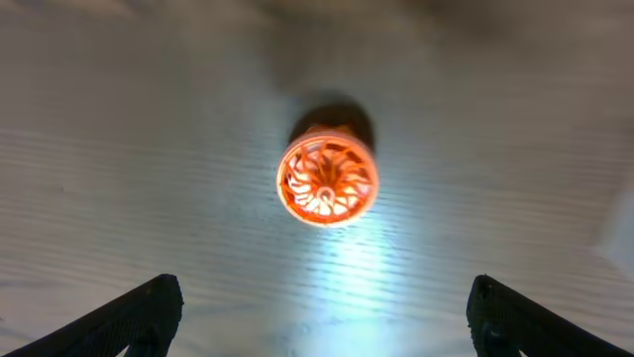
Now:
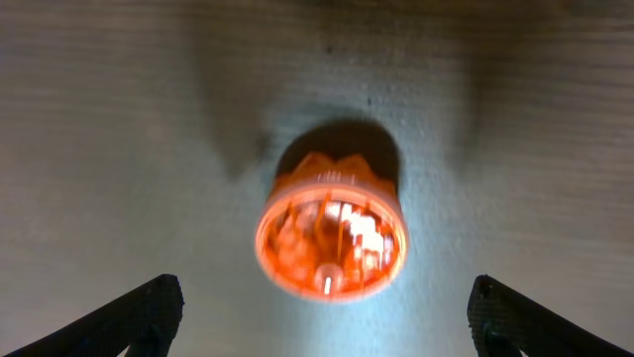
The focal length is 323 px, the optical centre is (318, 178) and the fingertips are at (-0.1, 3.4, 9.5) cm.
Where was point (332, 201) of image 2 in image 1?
[327, 148]
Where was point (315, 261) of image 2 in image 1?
[316, 188]
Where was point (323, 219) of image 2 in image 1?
[322, 160]
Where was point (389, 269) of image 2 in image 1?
[367, 198]
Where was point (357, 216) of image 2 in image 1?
[343, 158]
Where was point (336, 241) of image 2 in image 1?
[330, 173]
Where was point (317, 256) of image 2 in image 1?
[318, 184]
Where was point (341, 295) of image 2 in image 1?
[333, 217]
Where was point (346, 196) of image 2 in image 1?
[336, 144]
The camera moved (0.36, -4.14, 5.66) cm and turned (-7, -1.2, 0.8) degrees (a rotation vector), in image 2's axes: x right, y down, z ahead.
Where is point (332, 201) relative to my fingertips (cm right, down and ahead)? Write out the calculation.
In image 1: (327, 148)
Lens distortion: small
Corrected for the turn = (327, 148) rotated by (7, 1.2, -0.8) degrees = (333, 107)
Disparity in y = 107 - 201 = -94 px
Pixels from centre = 107 - 178 = -71 px
Depth = (focal length * move down - pixels from centre * move ahead) / disparity = (323 * (-4.14) - (-71) * 5.66) / (-94) = (-1337.22 - (-401.86)) / (-94) = -935.36 / (-94) = 10.0 cm
Right of the camera = (x - centre x) * depth / focal length = (332 - 318) * 10.0 / 323 = 0.4 cm
Down from the camera = (y - centre y) * depth / focal length = (201 - 178) * 10.0 / 323 = 0.7 cm
From the fingertips = (right, down, depth) - fingertips = (0.4, 0.7, 10.0) - (-0.1, 3.4, 9.5) = (0.5, -2.7, 0.5) cm
Between the fingers? no
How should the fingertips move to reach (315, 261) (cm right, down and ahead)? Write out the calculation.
In image 1: (316, 188)
Lens distortion: small
Corrected for the turn = (316, 188) rotated by (7, 1.2, -0.8) degrees = (323, 148)
Disparity in y = 148 - 261 = -113 px
Pixels from centre = 148 - 178 = -30 px
Depth = (focal length * move down - pixels from centre * move ahead) / disparity = (323 * (-4.14) - (-30) * 5.66) / (-113) = (-1337.22 - (-169.8)) / (-113) = -1167.42 / (-113) = 10.3 cm
Right of the camera = (x - centre x) * depth / focal length = (315 - 318) * 10.3 / 323 = -0.1 cm
Down from the camera = (y - centre y) * depth / focal length = (261 - 178) * 10.3 / 323 = 2.6 cm
From the fingertips = (right, down, depth) - fingertips = (-0.1, 2.6, 10.3) - (-0.1, 3.4, 9.5) = (0.0, -0.8, 0.8) cm
Between the fingers? maybe
